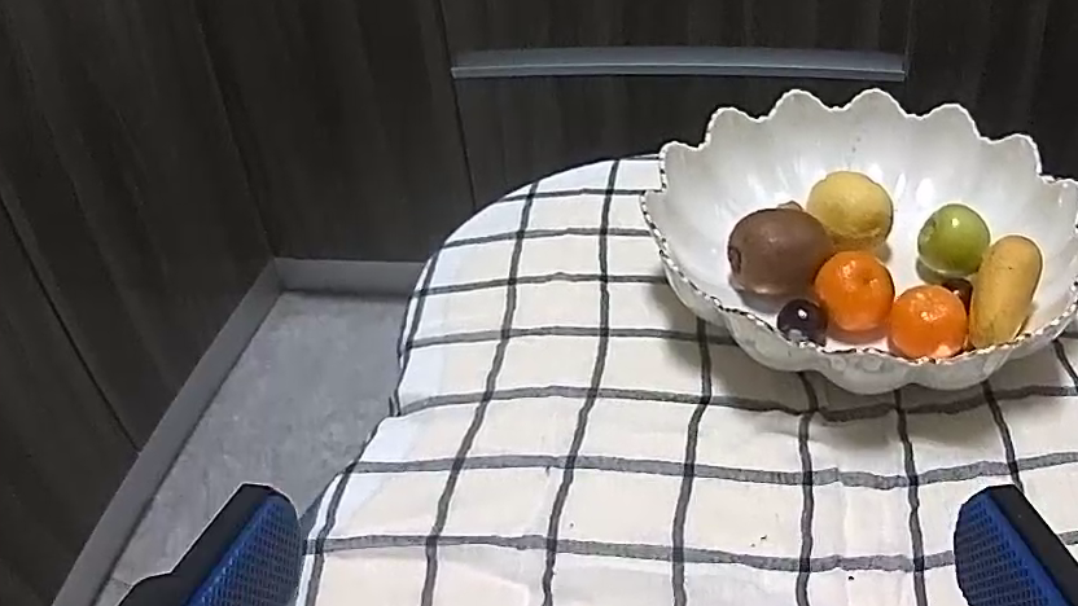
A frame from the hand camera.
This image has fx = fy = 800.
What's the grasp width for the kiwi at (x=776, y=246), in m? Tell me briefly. The estimated width of the kiwi at (x=776, y=246) is 0.064 metres.
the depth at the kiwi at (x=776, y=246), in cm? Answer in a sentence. Looking through the camera, the kiwi at (x=776, y=246) is about 46.8 centimetres away.
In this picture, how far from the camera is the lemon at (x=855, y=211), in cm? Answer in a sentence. Seen from the camera, the lemon at (x=855, y=211) lies at a depth of 48.8 centimetres.
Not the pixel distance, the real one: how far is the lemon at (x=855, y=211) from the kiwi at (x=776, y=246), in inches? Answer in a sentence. The direct distance between the lemon at (x=855, y=211) and the kiwi at (x=776, y=246) works out to 2.5 inches.
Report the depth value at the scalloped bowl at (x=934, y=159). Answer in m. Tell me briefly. The scalloped bowl at (x=934, y=159) sits 0.559 metres from the camera.
